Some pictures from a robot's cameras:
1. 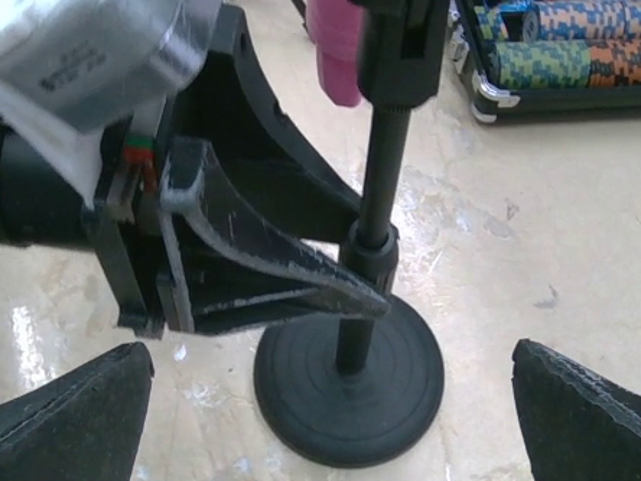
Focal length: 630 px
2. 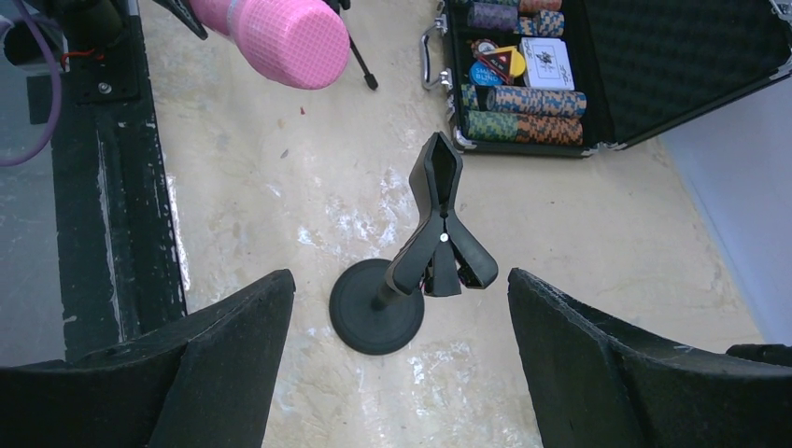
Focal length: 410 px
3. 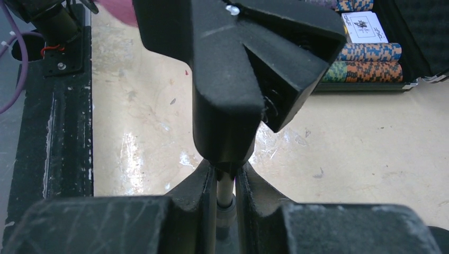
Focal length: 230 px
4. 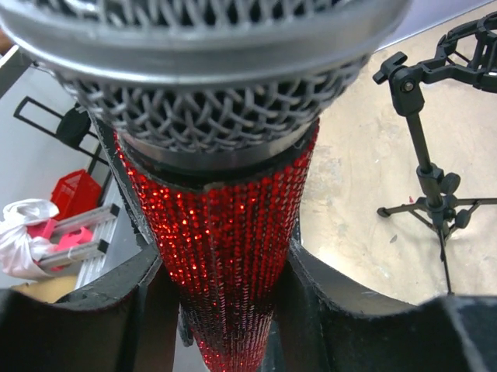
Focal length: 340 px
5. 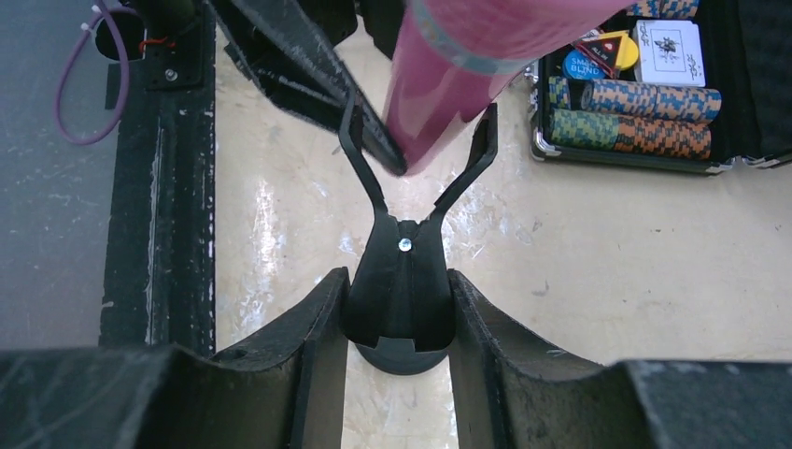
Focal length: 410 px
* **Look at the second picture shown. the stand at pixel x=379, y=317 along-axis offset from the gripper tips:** 16.0 cm.
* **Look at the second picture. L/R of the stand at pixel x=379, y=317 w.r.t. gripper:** Left.
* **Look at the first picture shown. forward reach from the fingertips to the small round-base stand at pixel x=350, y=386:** 11.6 cm.
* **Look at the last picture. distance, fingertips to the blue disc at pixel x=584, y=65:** 44.9 cm.
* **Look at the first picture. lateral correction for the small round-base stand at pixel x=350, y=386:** Right by 1.1 cm.
